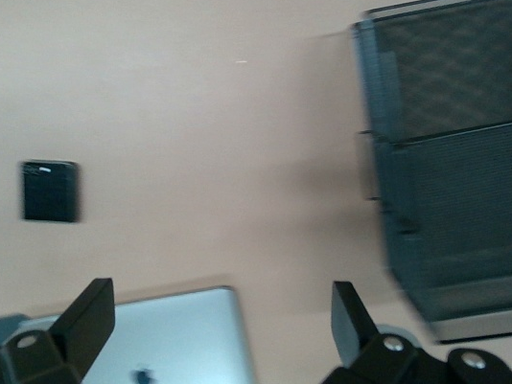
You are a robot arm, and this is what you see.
Does moving the closed silver laptop at 153,336 rightward, as the camera sees it, eat into the gap between it and the small black flip phone at 49,191?
No.
Where would you grab the closed silver laptop at 153,336, its right or left side, to pull it out toward the nearest side edge of the image?
Left.
If the robot grabbed at the view's centre and missed the small black flip phone at 49,191, on which side of the small black flip phone at 49,191 did that attempt land, left or right?
Right.
If the robot collected items in top-down order as shown in the photo, which of the small black flip phone at 49,191 or the closed silver laptop at 153,336 would be collected later?
The closed silver laptop.
